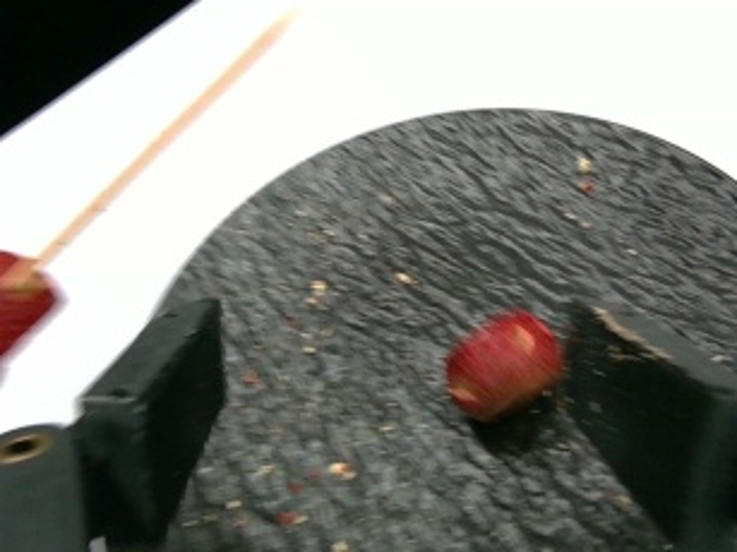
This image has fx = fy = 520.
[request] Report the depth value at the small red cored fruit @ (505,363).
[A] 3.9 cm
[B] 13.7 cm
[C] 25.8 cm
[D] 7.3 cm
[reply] B
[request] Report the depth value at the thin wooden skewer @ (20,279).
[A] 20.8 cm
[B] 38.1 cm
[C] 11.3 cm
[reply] C
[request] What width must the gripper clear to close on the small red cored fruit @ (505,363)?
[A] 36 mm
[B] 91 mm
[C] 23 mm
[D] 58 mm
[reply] C
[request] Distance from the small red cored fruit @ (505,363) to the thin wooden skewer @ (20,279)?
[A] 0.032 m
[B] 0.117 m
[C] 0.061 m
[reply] B
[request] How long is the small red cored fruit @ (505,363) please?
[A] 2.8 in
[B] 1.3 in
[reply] B
